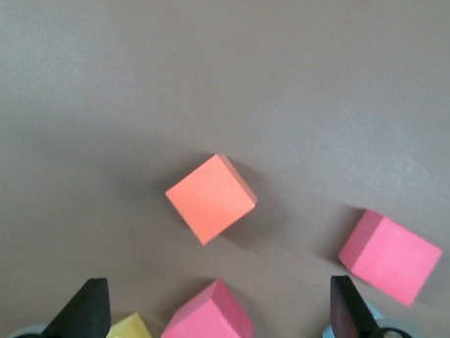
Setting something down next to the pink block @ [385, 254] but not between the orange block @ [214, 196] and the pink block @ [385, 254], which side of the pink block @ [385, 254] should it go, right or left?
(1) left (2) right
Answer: 2
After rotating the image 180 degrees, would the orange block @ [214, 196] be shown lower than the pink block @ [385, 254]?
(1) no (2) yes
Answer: 2
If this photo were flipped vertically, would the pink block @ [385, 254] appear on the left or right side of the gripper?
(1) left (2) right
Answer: 2
